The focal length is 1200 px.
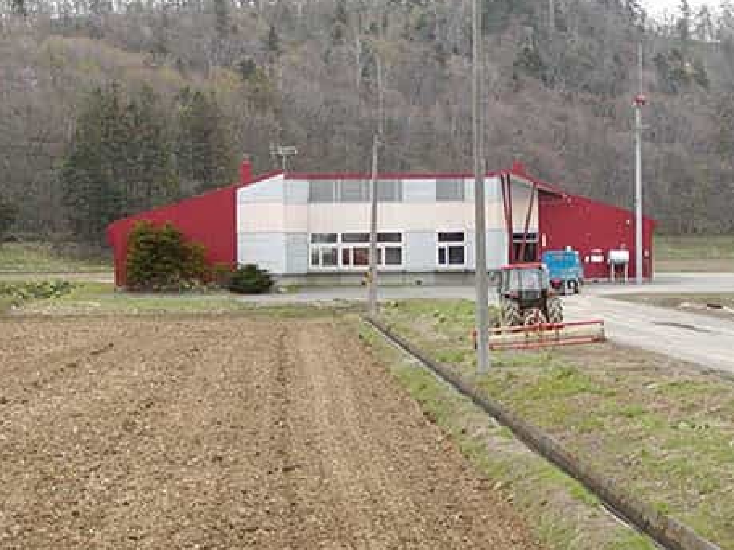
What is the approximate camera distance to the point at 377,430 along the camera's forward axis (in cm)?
1581

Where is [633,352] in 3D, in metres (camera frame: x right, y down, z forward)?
(5.26, 1.54, 23.61)

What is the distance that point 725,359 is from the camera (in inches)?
877

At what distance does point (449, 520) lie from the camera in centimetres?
1059

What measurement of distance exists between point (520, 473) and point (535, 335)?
1451 cm

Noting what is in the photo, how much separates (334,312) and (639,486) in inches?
1265

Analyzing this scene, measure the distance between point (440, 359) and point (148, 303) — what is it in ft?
84.9

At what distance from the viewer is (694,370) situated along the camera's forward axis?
64.6ft

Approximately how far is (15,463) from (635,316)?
25547 mm

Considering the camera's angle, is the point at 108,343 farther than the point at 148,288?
No

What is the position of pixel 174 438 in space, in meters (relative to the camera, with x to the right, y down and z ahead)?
(-2.39, 2.04, 15.09)

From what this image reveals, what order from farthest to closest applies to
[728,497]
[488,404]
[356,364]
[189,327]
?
[189,327] → [356,364] → [488,404] → [728,497]

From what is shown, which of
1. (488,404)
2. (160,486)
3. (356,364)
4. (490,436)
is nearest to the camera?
(160,486)

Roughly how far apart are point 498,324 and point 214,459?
1754 cm

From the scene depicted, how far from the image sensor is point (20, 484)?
477 inches

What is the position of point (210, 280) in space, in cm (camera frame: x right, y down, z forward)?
(-725, 26, 5592)

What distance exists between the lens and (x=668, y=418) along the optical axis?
1420 cm

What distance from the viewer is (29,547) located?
957 cm

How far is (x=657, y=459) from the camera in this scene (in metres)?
12.0

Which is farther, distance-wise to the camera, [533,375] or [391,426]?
[533,375]

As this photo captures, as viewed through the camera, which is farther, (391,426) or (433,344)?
(433,344)

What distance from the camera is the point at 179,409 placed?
17.9 m

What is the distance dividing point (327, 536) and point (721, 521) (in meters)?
3.17
